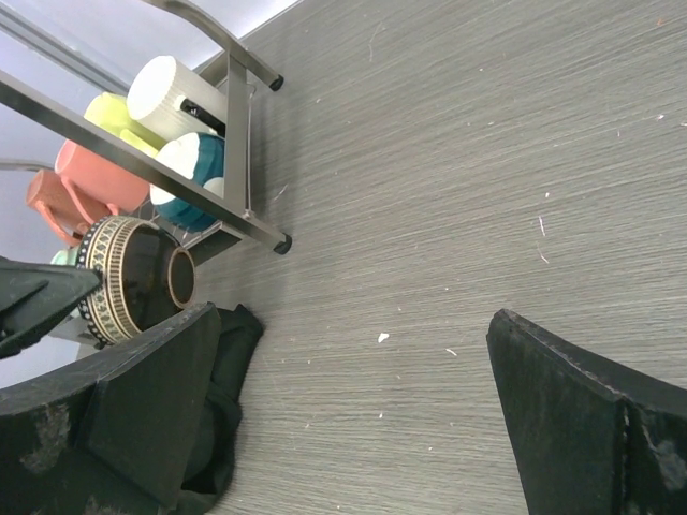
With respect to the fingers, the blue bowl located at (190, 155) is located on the left.
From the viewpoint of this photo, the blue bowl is 48.5 cm away.
